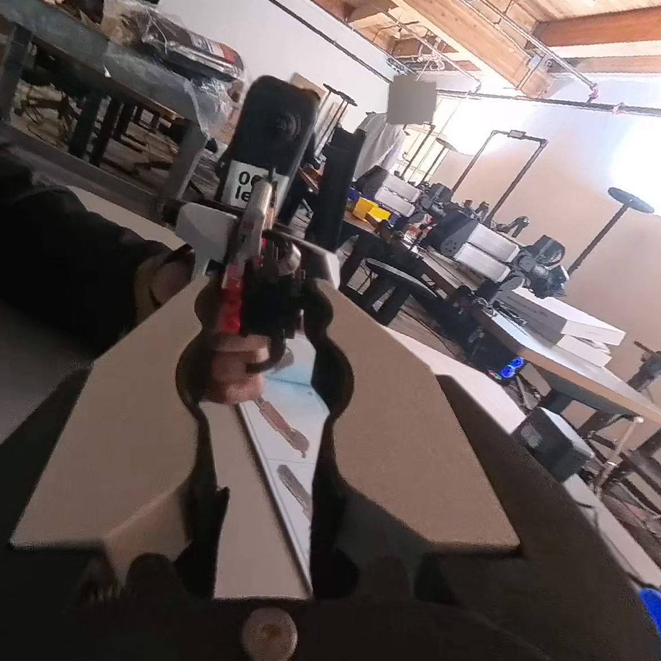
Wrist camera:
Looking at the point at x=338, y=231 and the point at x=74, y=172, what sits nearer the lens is the point at x=338, y=231.
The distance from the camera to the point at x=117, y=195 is 2.23 meters.
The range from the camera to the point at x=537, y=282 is 1.52 meters.
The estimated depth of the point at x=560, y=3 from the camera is 5.17 meters.
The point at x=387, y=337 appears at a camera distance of 0.11 meters.
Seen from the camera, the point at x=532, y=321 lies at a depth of 1.76 meters.
